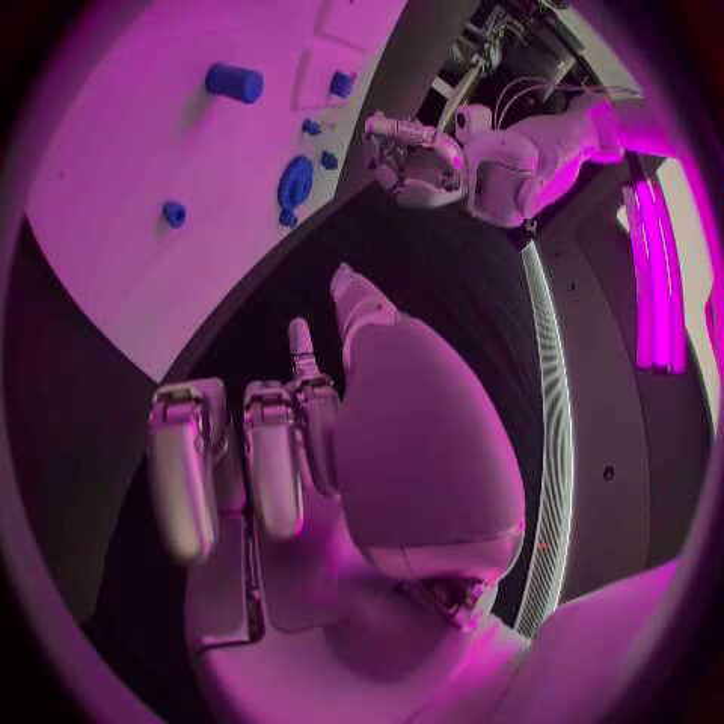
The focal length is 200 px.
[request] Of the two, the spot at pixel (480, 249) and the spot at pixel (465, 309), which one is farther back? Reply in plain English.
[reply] Checking the spot at pixel (480, 249) against the spot at pixel (465, 309), the farther from the camera turns out to be the spot at pixel (480, 249).
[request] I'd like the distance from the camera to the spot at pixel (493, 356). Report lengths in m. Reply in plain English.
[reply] Seen from the camera, the spot at pixel (493, 356) lies at a depth of 1.032 m.
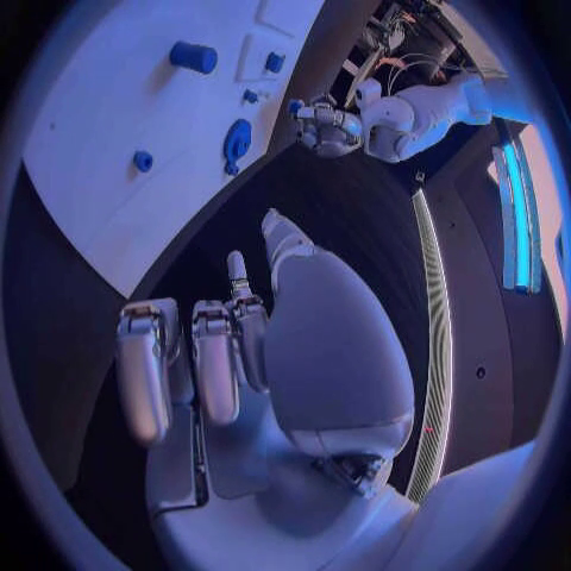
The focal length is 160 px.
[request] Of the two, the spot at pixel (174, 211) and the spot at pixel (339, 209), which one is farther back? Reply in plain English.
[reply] Checking the spot at pixel (174, 211) against the spot at pixel (339, 209), the farther from the camera turns out to be the spot at pixel (339, 209).
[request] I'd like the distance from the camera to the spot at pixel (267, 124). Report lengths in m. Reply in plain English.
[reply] Seen from the camera, the spot at pixel (267, 124) lies at a depth of 0.273 m.
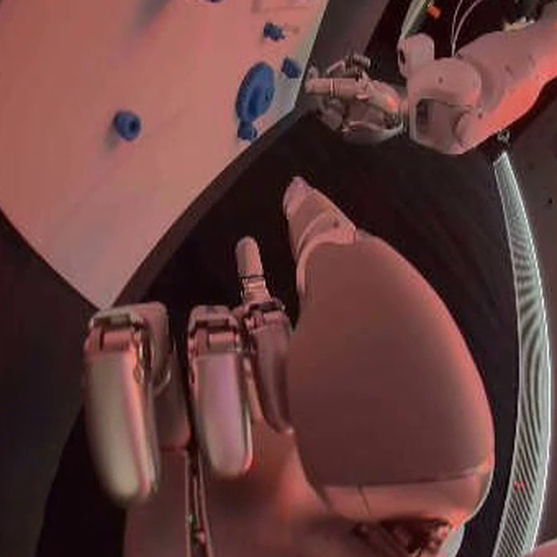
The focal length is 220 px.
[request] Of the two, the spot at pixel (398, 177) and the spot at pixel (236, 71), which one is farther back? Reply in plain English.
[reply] Checking the spot at pixel (398, 177) against the spot at pixel (236, 71), the farther from the camera turns out to be the spot at pixel (398, 177).
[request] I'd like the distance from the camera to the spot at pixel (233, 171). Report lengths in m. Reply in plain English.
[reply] Seen from the camera, the spot at pixel (233, 171) lies at a depth of 0.328 m.
